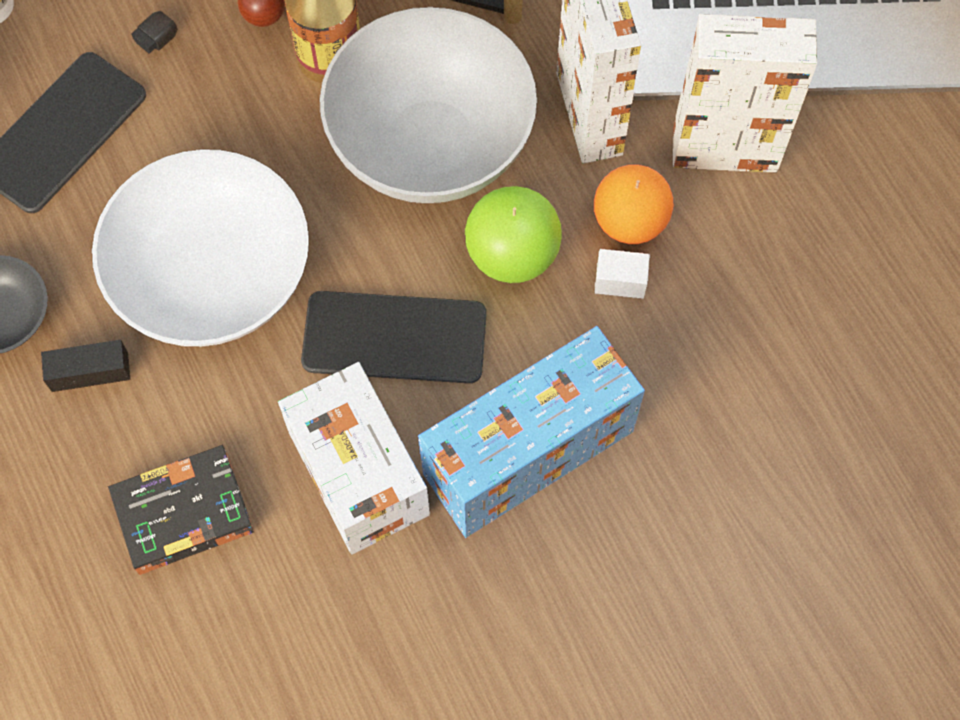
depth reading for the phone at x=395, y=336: 1.31 metres
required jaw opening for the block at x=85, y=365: 0.03 metres
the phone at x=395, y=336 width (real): 0.07 metres
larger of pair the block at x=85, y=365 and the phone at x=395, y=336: the phone
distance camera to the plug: 1.40 metres
